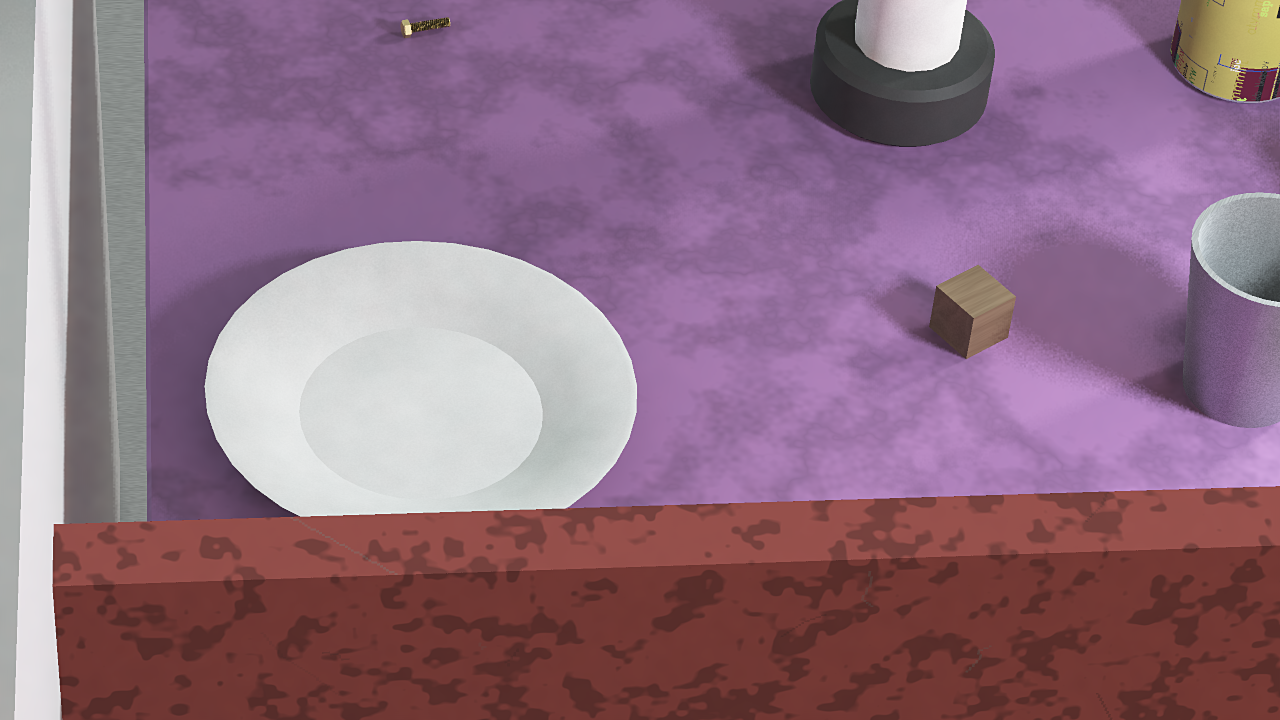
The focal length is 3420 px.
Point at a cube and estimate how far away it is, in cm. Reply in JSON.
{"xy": [972, 311], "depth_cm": 151.5}
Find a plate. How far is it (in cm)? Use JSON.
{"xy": [420, 385], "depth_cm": 148.8}
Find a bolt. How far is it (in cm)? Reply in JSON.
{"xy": [423, 26], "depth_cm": 166.4}
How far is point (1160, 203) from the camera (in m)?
1.615
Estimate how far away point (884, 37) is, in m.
1.609
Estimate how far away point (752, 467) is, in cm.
147.2
